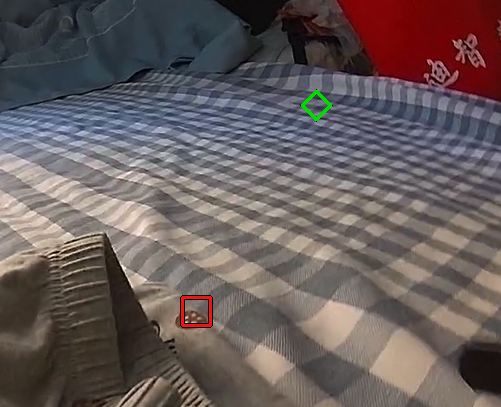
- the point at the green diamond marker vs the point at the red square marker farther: The point at the green diamond marker.
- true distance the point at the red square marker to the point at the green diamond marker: 580 millimeters.
